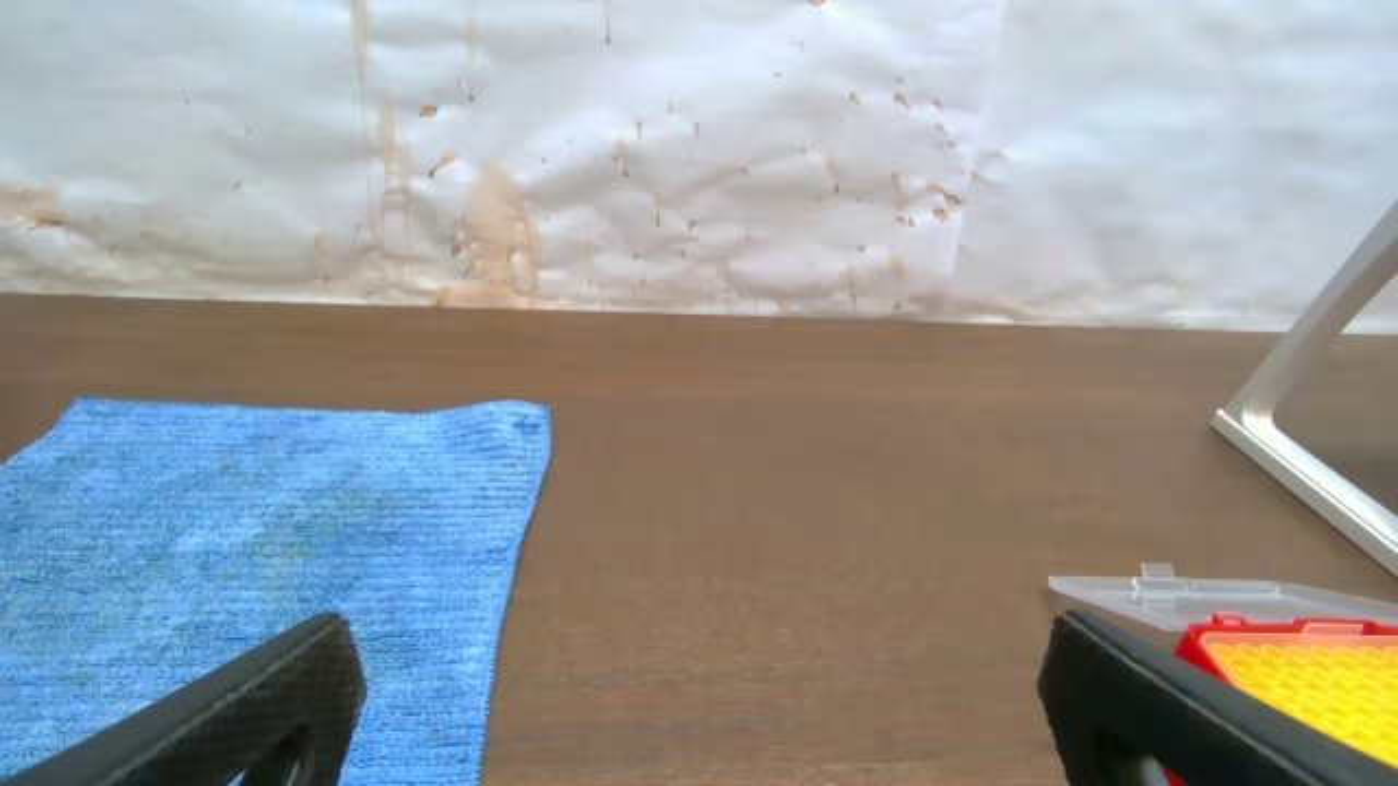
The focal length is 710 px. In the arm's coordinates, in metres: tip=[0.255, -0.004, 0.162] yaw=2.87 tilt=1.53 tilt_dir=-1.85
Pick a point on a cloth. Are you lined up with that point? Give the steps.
Cloth: pixel (243, 549)
Going straight down, the gripper lands: below the image
Error right in the image ≈ -0.219 m
Error up in the image ≈ 0.186 m
Image right, in the arm's axes = (cos(yaw), sin(yaw)) = (cos(2.87), sin(2.87)) = (-0.963, 0.268)
Image up, in the arm's axes = (-sin(yaw), cos(yaw)) = (-0.268, -0.963)
Move = error right × image right + error up × image up = -0.219 × (-0.963, 0.268) + 0.186 × (-0.268, -0.963) = (0.161, -0.238) m
New position = tip + move = (0.255, -0.004) + (0.161, -0.238) = (0.416, -0.242) m
Length of the move = √(0.161² + (-0.238)²) = 0.287 m
Lined up (within 0.02 m)? 0.287 ≥ 0.02, so no
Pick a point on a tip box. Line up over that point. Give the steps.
Tip box: pixel (1289, 664)
Going straight down, the gripper lands: below the image
Error right in the image ≈ 0.212 m
Error up in the image ≈ 0.115 m
Image right, in the arm's axes = (cos(yaw), sin(yaw)) = (cos(2.87), sin(2.87)) = (-0.963, 0.268)
Image up, in the arm's axes = (-sin(yaw), cos(yaw)) = (-0.268, -0.963)
Move = error right × image right + error up × image up = 0.212 × (-0.963, 0.268) + 0.115 × (-0.268, -0.963) = (-0.235, -0.054) m
New position = tip + move = (0.255, -0.004) + (-0.235, -0.054) = (0.020, -0.058) m
Length of the move = √((-0.235)² + (-0.054)²) = 0.241 m
Already lined up (within 0.02 m)? 0.241 ≥ 0.02, so no
